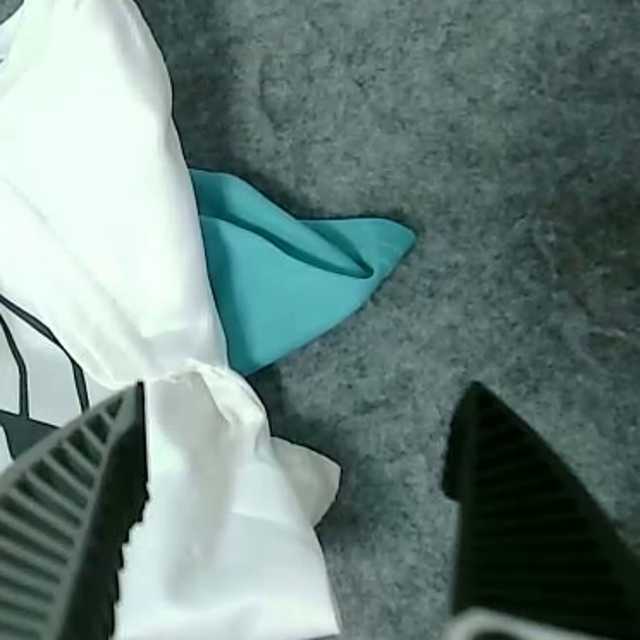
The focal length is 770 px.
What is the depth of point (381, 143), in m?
0.294
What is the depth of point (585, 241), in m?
0.267
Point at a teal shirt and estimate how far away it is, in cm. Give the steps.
Pixel: (289, 279)
Edges: (257, 370), (299, 219)
Size in pixels = sqrt((299 - 257)**2 + (370 - 219)**2) = 157 px
Actual size ~ 5.8 cm
Depth = focal length * actual size / size in pixels = 770 * 5.8 / 157 = 28.4 cm
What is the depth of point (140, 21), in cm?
27.7
